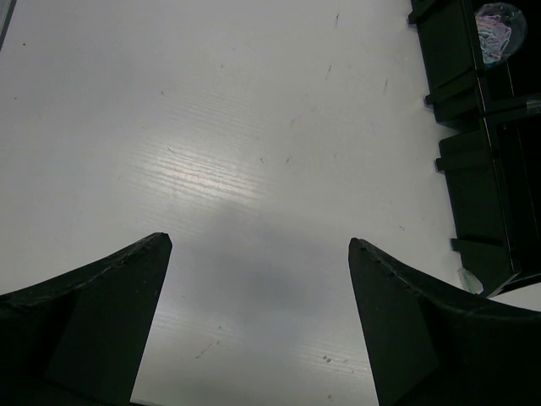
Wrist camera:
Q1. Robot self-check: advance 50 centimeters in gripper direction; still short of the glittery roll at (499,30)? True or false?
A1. False

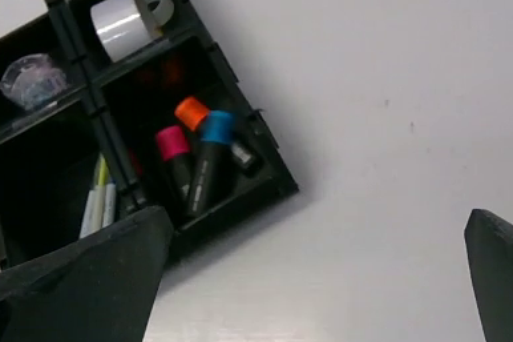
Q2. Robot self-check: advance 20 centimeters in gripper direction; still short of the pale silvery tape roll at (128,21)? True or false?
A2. True

